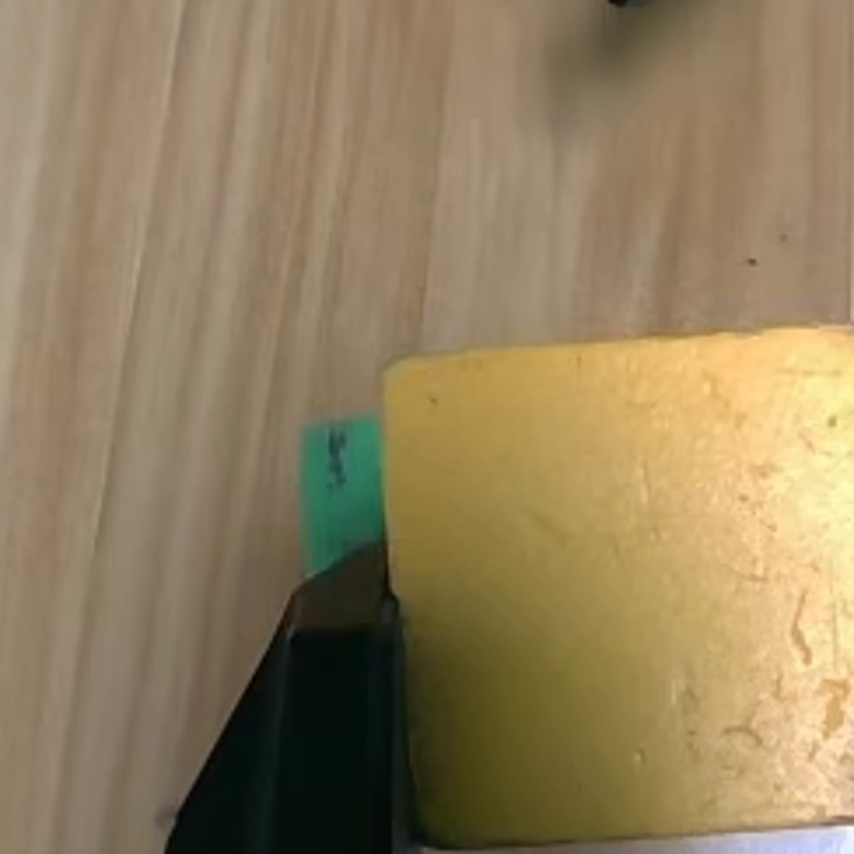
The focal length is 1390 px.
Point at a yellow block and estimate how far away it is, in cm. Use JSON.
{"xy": [638, 530], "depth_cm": 11.0}
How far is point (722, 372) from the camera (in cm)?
11.3
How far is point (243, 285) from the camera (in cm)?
27.0
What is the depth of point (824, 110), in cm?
26.7
